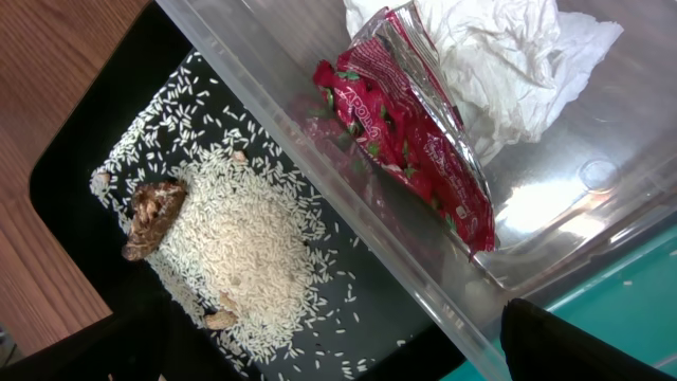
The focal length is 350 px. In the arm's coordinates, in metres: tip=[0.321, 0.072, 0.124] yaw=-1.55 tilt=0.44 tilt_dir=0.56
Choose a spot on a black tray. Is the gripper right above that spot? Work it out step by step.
Black tray: at (153, 48)
Where the gripper would land: (385, 229)
Error right in the picture ≈ -0.154 m
Error up in the picture ≈ 0.116 m
Picture right, in the arm's axes = (cos(yaw), sin(yaw)) = (cos(-1.55), sin(-1.55)) = (0.021, -1.000)
Picture up, in the arm's axes = (-sin(yaw), cos(yaw)) = (1.000, 0.021)
Move = error right × picture right + error up × picture up = -0.154 × (0.021, -1.000) + 0.116 × (1.000, 0.021) = (0.113, 0.156) m
Goal = tip + move = (0.321, 0.072) + (0.113, 0.156) = (0.434, 0.228) m
Length of the move = √(0.113² + 0.156²) = 0.193 m
Lined up (within 0.02 m)? 0.193 ≥ 0.02, so no
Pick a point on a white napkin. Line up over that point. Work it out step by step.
White napkin: at (523, 49)
Where the gripper would land: (385, 229)
Error right in the picture ≈ 0.066 m
Error up in the picture ≈ 0.097 m
Picture right, in the arm's axes = (cos(yaw), sin(yaw)) = (cos(-1.55), sin(-1.55)) = (0.021, -1.000)
Picture up, in the arm's axes = (-sin(yaw), cos(yaw)) = (1.000, 0.021)
Move = error right × picture right + error up × picture up = 0.066 × (0.021, -1.000) + 0.097 × (1.000, 0.021) = (0.098, -0.064) m
Goal = tip + move = (0.321, 0.072) + (0.098, -0.064) = (0.419, 0.008) m
Length of the move = √(0.098² + (-0.064)²) = 0.117 m
Lined up before the move (within 0.02 m)? 0.117 ≥ 0.02, so no
